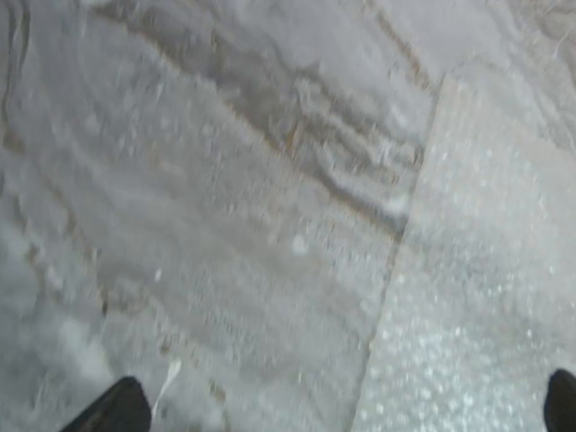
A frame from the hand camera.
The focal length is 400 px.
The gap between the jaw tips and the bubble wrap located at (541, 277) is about 0.254 m.
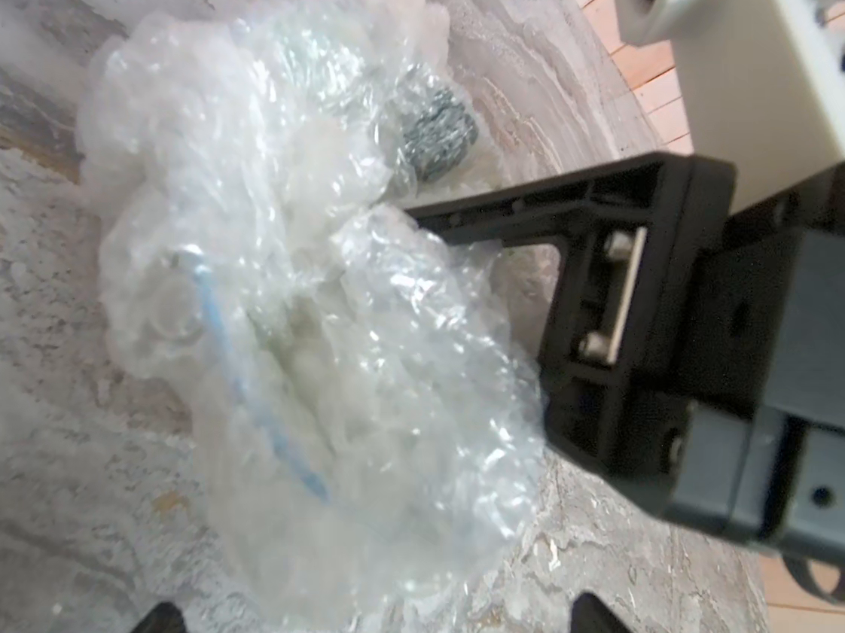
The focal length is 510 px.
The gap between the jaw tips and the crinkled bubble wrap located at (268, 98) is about 0.100 m.
